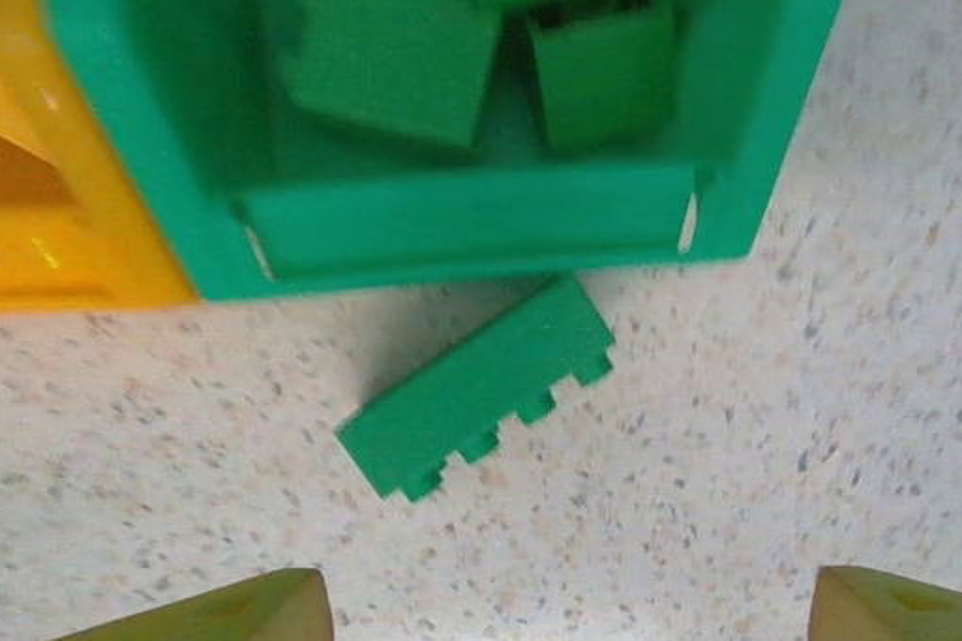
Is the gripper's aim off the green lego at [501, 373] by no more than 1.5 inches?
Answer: yes
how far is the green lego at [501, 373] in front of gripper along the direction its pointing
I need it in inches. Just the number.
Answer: 2.9
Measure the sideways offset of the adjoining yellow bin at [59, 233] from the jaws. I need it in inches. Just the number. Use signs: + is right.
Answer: -3.9
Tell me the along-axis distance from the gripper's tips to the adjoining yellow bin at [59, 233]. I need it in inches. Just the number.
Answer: 2.6
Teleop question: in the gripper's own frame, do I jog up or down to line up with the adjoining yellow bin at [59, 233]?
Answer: up
